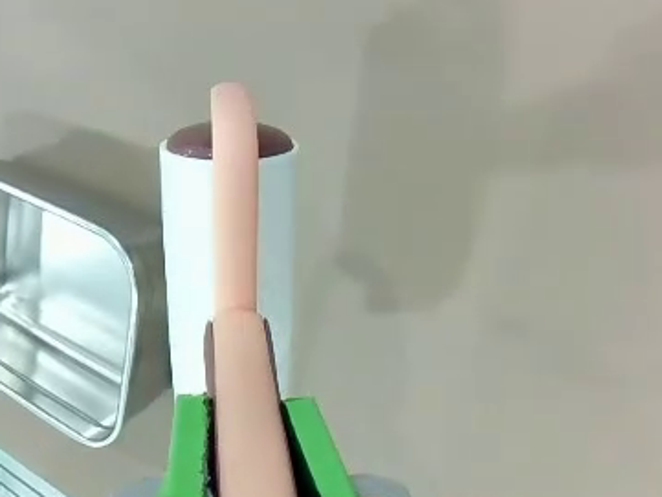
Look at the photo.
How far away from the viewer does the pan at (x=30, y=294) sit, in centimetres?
The pan at (x=30, y=294) sits about 41.0 centimetres away.
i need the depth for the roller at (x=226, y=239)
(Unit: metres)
About 0.179 metres.
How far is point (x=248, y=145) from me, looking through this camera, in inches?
The depth is 7.0 inches.
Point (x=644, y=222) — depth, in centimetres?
I'd estimate 25.6 centimetres.
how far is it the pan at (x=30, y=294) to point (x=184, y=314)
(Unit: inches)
It's about 9.8 inches.
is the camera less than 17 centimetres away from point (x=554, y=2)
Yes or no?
no
